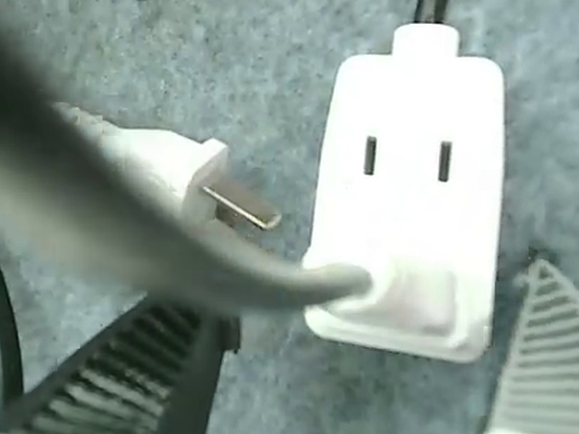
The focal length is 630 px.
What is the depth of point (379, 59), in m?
0.11
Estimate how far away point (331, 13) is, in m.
0.12
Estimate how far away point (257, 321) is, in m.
0.13
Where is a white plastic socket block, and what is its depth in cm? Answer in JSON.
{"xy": [421, 171], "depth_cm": 10.8}
